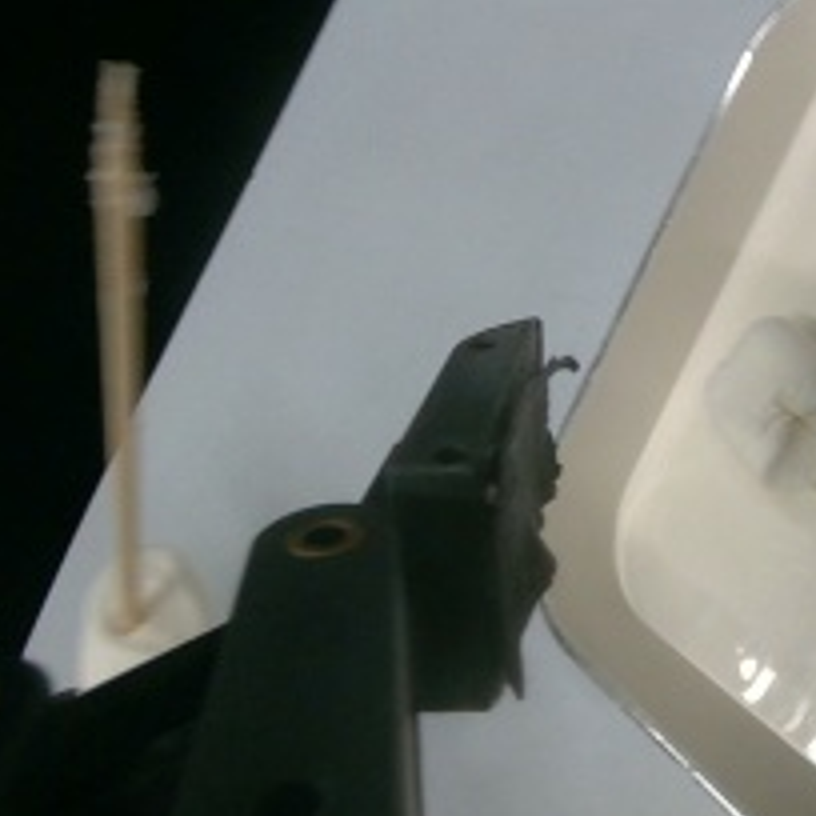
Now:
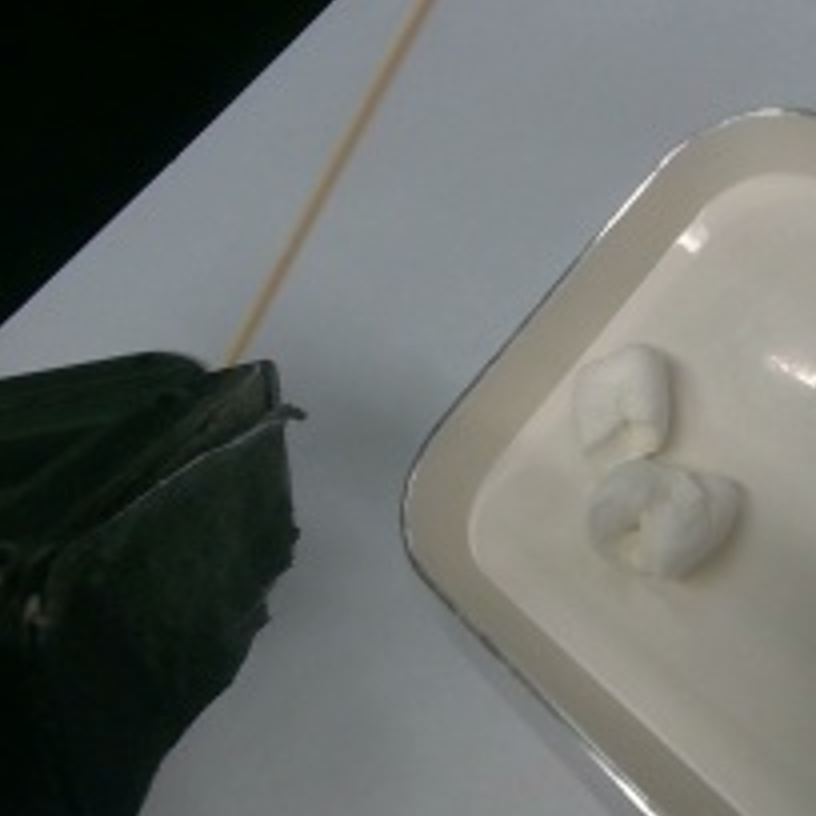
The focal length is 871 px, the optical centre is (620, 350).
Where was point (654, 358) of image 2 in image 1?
[788, 326]
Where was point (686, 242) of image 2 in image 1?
[799, 149]
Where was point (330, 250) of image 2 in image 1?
[408, 246]
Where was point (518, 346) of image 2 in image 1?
[619, 339]
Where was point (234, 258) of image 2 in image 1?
[322, 275]
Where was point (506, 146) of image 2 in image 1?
[562, 76]
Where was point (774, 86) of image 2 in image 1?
out of view
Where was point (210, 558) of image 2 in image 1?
on the gripper
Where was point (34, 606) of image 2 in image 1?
on the gripper
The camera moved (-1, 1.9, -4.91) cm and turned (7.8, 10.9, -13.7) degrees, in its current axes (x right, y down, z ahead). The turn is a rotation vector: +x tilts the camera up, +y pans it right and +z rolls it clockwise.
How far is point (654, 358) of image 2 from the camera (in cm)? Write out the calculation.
Match in image 1: (788, 326)
Lens distortion: small
Without the rotation = (788, 326) rotated by (-7.8, -10.9, 13.7) degrees = (609, 464)
Parallax in y = 464 − 358 = 106 px
Pixels from centre = 464 − 350 = 114 px
Depth = (focal length × move down − pixels from centre × move ahead) ÷ parallax = (871 × 1.9 − 114 × (-4.91)) ÷ 106 = (1654.9 − (-559.74)) ÷ 106 = 2214.64 ÷ 106 = 20.9 cm
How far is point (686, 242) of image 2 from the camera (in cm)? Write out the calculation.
Match in image 1: (799, 149)
Lens distortion: small
Without the rotation = (799, 149) rotated by (-7.8, -10.9, 13.7) degrees = (657, 300)
Parallax in y = 300 − 242 = 58 px
Pixels from centre = 300 − 350 = -50 px
Depth = (focal length × move down − pixels from centre × move ahead) ÷ parallax = (871 × 1.9 − (-50) × (-4.91)) ÷ 58 = (1654.9 − 245.5) ÷ 58 = 1409.4 ÷ 58 = 24.3 cm
